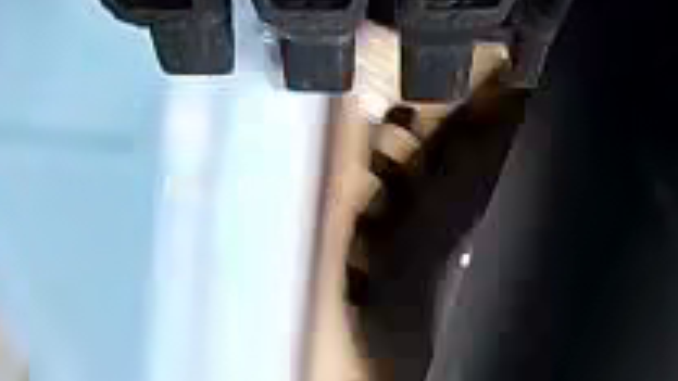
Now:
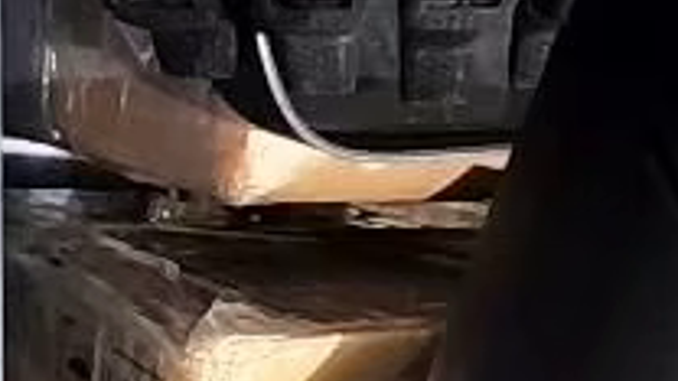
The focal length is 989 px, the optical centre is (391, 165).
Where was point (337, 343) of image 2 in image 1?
out of view
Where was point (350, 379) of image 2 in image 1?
out of view
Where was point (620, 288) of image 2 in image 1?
on the gripper
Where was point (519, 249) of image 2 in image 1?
on the gripper
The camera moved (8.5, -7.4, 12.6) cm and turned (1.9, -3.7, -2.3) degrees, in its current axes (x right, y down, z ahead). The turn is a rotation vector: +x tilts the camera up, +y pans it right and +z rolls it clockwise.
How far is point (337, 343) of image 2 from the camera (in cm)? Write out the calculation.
In image 1: out of view, so can't triangulate
Depth ≈ 10.8 cm
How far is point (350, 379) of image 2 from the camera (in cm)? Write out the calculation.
In image 1: out of view, so can't triangulate
Depth ≈ 10.9 cm
